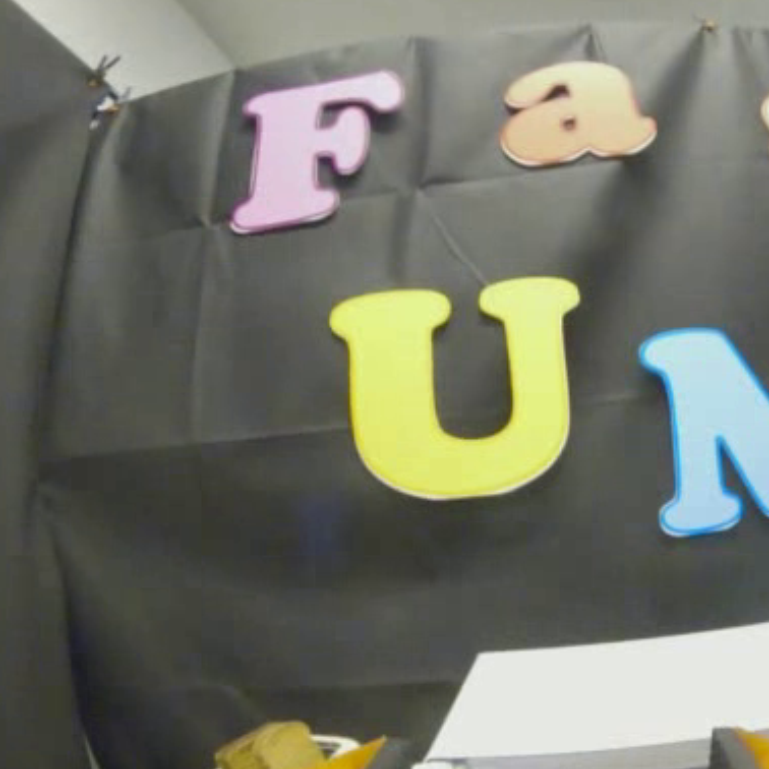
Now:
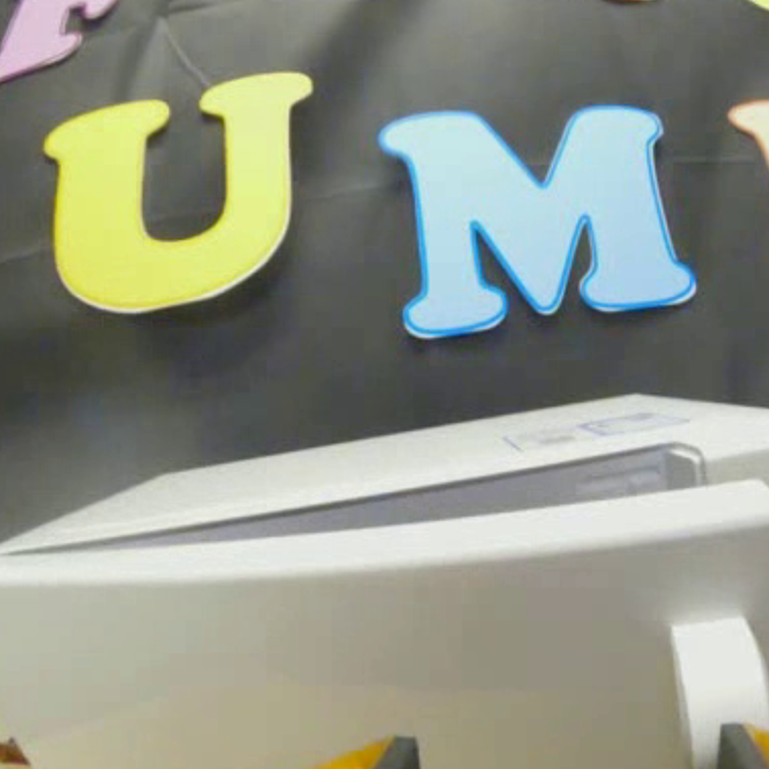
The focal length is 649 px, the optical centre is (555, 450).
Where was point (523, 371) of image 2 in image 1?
[751, 565]
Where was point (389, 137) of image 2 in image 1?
[648, 352]
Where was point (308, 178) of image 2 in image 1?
[578, 384]
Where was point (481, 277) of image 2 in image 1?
[722, 485]
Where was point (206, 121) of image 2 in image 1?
[485, 320]
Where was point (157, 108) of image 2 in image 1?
[438, 301]
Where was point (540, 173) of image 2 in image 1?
out of view
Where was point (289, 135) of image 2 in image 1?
[563, 345]
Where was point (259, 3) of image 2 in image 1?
[511, 184]
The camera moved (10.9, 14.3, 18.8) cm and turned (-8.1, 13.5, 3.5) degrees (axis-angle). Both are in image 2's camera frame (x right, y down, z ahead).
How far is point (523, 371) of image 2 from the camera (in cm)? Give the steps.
Same point in image 1: (751, 565)
Lens distortion: too large to triangulate
Depth ≈ 72.8 cm
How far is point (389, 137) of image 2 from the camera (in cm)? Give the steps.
Same point in image 1: (648, 352)
Lens distortion: too large to triangulate
Depth ≈ 68.9 cm
